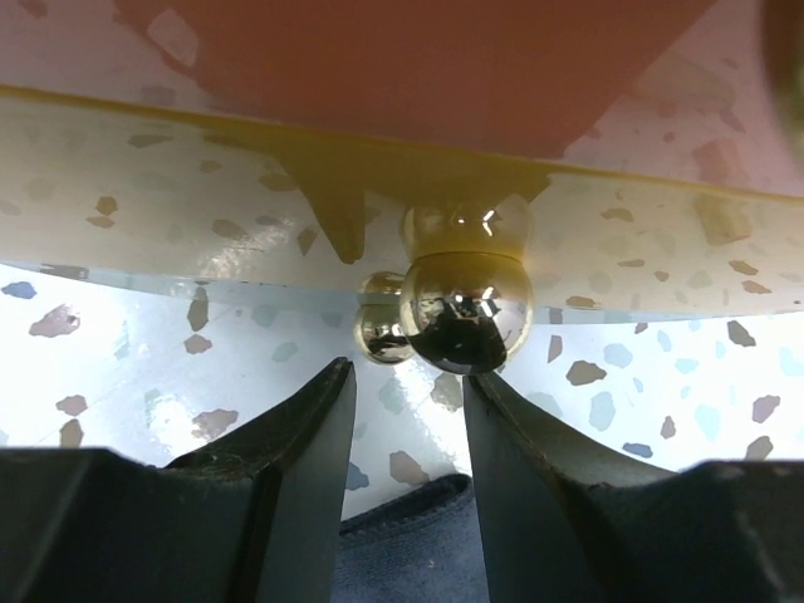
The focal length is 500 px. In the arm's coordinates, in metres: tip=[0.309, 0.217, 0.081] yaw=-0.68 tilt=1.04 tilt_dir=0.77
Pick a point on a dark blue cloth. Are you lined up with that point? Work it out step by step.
Dark blue cloth: at (411, 549)
Where the gripper would land if it went straight down: (407, 368)
Gap right in the picture ≈ 0.013 m
Gap up in the picture ≈ -0.070 m
Picture right, in the arm's axes = (cos(yaw), sin(yaw)) = (cos(-0.68), sin(-0.68)) = (0.778, -0.629)
Picture up, in the arm's axes = (-sin(yaw), cos(yaw)) = (0.629, 0.778)
Move = gap right · picture right + gap up · picture up = 0.013 · (0.778, -0.629) + (-0.070) · (0.629, 0.778) = (-0.034, -0.063) m
New position = tip + move = (0.309, 0.217) + (-0.034, -0.063) = (0.275, 0.154) m
Length of the move = √((-0.034)² + (-0.063)²) = 0.072 m
Lined up (within 0.02 m)? 0.072 ≥ 0.02, so no
